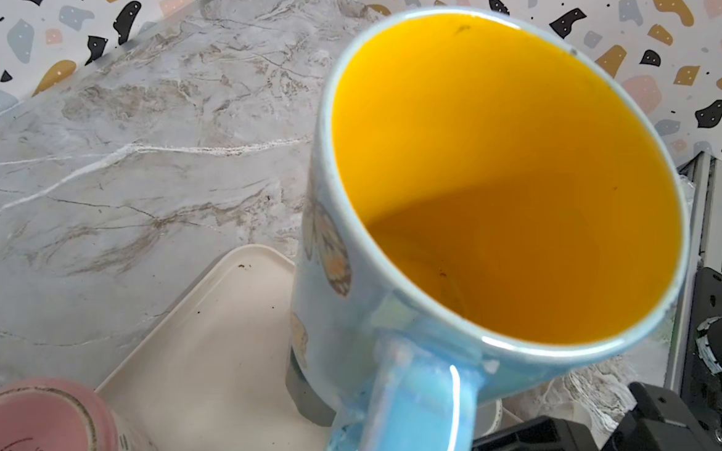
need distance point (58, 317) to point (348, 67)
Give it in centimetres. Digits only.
38.4

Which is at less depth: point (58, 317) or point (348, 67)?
point (348, 67)

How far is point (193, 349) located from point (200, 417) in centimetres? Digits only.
5.4

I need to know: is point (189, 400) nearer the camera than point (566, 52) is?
no

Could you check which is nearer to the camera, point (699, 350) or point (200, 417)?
point (200, 417)

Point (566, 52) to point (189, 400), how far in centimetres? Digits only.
34.2

